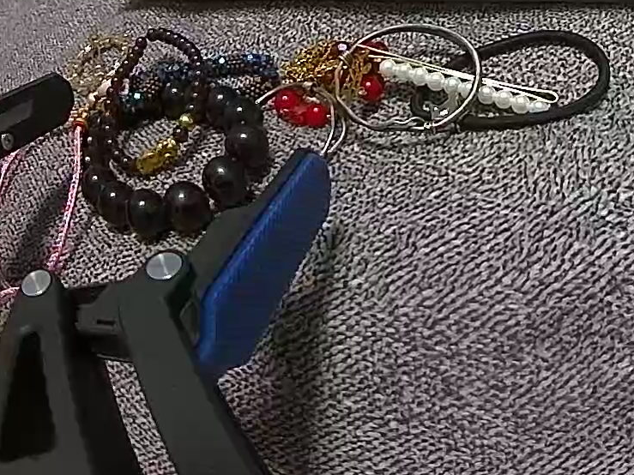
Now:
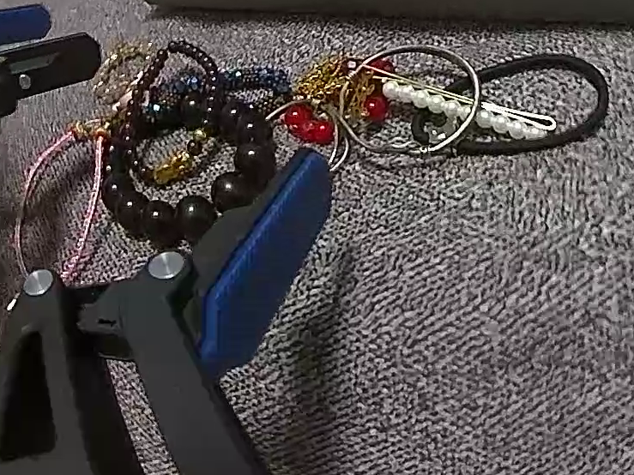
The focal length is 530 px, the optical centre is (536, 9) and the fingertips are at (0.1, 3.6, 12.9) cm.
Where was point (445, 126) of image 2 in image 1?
[446, 103]
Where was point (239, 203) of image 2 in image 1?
[234, 196]
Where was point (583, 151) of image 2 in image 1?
[590, 122]
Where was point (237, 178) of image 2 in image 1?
[229, 162]
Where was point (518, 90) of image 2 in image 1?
[517, 67]
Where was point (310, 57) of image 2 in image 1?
[297, 42]
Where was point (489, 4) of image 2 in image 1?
out of view
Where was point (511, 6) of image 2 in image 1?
out of view
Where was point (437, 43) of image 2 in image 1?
[429, 23]
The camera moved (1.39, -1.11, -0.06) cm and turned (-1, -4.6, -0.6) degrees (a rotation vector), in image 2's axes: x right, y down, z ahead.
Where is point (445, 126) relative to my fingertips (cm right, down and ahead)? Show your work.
Match in image 1: (446, 103)
Lens distortion: small
With the camera's turn undone = (446, 103) rotated by (1, 4.6, 0.6) degrees = (489, 92)
Disparity in x = 489 − 445 = 44 px
Pixels from centre = 489 − 536 = -47 px
Depth = (focal length × move right − pixels from centre × move ahead) ÷ disparity = (530 × 1.39 − (-47) × (-0.06)) ÷ 44 = (736.7 − 2.82) ÷ 44 = 733.88 ÷ 44 = 16.7 cm
Right of the camera = (x − centre x) × depth ÷ focal length = (445 − 536) × 16.7 ÷ 530 = -2.9 cm
Down from the camera = (y − centre y) × depth ÷ focal length = (126 − 9) × 16.7 ÷ 530 = 3.7 cm
Offset = (right, down, depth) − fingertips = (-2.9, 3.7, 16.7) − (0.1, 3.6, 12.9) = (-3.0, 0.1, 3.8) cm
Between the fingers? no
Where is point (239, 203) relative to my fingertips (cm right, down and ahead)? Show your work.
Match in image 1: (234, 196)
Lens distortion: too large to triangulate
Estimated depth ≈ 13.3 cm
Right of the camera ≈ -8.9 cm
Down from the camera ≈ 5.8 cm
Offset = (right, down, depth) − fingertips = (-8.9, 5.8, 13.3) − (0.1, 3.6, 12.9) = (-9.0, 2.2, 0.4) cm
Between the fingers? no
